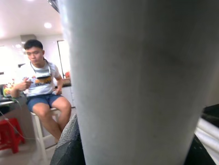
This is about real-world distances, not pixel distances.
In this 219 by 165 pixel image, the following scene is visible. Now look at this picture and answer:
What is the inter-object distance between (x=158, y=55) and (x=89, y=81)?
0.088 feet

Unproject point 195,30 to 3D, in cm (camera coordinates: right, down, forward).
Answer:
(2.7, -1.6, 4.4)

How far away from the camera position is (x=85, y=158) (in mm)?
62

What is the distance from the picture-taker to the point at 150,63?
1.84 inches

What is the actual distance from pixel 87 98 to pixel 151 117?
27mm

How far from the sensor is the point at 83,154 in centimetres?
6.3

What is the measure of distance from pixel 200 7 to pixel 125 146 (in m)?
0.057

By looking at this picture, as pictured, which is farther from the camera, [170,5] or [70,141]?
[70,141]

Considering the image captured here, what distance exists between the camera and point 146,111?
0.053m

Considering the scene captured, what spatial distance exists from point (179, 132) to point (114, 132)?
27 millimetres

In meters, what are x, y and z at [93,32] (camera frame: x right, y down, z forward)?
(-0.006, -0.016, 0.047)

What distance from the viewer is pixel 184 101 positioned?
0.173ft

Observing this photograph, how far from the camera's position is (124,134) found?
57 mm

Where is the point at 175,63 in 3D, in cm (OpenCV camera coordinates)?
(2.2, -0.6, 4.7)

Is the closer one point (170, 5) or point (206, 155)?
point (170, 5)

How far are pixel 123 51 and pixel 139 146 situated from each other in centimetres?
4.0

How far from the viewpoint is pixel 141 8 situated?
0.137 feet

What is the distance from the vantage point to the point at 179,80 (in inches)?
1.93

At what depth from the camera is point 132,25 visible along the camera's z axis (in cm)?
4.4

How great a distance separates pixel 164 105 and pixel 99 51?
1.23 inches
